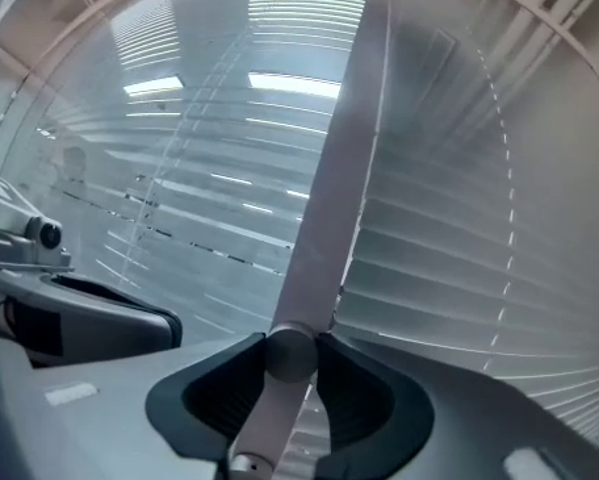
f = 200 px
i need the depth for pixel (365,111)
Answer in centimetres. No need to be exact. 12 cm
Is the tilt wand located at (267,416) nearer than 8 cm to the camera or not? No
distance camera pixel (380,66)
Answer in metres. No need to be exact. 0.12 m
